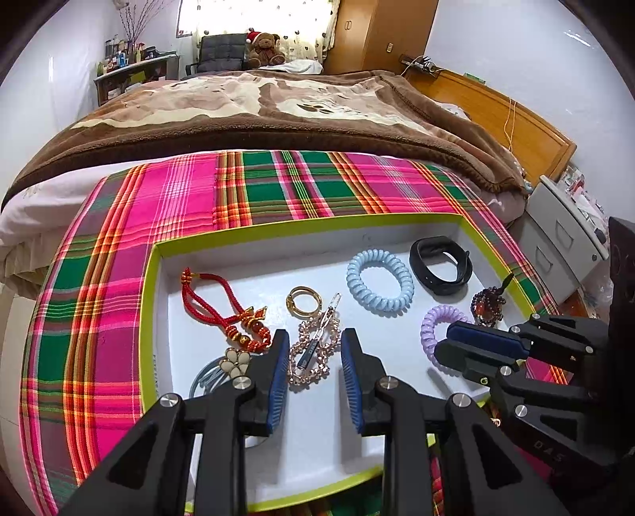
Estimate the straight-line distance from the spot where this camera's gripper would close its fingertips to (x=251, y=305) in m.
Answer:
0.047

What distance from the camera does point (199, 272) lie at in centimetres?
15.5

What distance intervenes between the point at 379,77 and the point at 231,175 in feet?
5.540

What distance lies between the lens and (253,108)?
23.06 inches

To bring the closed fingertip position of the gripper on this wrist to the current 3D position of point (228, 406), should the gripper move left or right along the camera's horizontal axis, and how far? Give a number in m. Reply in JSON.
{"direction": "left", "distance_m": 0.027}

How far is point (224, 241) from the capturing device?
0.152 m

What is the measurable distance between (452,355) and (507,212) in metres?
0.792

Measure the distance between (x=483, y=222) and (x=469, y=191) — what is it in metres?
0.084

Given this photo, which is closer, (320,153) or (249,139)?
(320,153)

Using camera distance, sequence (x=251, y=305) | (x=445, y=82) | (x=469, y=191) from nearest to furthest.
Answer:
(x=251, y=305) → (x=469, y=191) → (x=445, y=82)

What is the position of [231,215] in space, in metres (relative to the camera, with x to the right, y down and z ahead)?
(-0.073, -0.051, 0.204)

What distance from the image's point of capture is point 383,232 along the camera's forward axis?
195mm

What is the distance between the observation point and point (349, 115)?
0.708 meters

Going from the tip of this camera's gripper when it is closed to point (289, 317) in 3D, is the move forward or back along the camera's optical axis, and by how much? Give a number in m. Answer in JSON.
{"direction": "forward", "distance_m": 0.021}

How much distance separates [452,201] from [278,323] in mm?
292

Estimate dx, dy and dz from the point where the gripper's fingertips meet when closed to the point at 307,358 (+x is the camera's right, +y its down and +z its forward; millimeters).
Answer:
(-3, 14, 3)

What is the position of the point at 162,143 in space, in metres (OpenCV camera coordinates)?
(-0.270, -0.232, 0.328)

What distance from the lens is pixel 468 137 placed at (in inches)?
27.99

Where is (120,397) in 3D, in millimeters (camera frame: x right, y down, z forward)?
(-115, 74, 96)

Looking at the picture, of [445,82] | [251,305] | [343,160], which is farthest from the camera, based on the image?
[445,82]

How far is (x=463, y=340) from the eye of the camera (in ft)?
0.441

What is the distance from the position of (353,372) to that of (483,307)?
0.156 m

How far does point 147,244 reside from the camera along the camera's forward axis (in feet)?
0.555

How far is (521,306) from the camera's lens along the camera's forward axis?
0.161 meters

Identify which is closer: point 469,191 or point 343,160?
point 343,160
